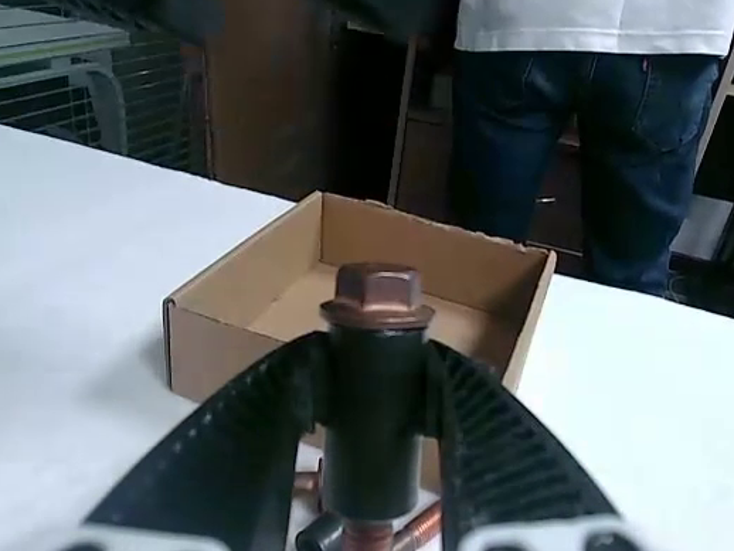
Relative to the camera, the sleeved bolt at (373, 394) sits at a depth of 0.126 meters.
Of the cardboard box at (227, 337) and the spot at (311, 233), the lower depth value goes to the cardboard box at (227, 337).
The vector from the spot at (646, 458) to the sleeved bolt at (373, 394) has a length of 0.233 meters.
